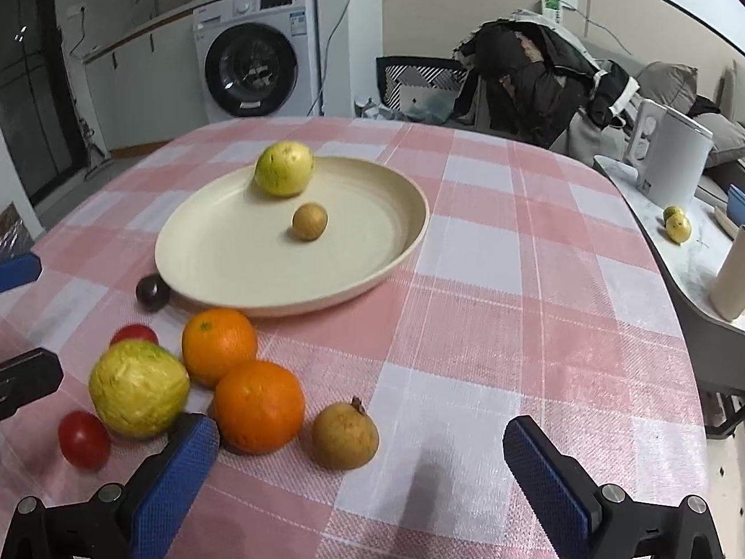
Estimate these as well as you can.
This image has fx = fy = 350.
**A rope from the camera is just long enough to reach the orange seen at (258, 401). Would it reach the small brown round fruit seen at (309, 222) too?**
No

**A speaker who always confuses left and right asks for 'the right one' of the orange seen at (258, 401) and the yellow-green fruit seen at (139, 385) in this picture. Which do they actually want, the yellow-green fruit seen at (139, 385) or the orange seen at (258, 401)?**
The yellow-green fruit

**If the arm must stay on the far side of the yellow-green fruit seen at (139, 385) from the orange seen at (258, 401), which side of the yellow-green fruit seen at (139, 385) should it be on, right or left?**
Left

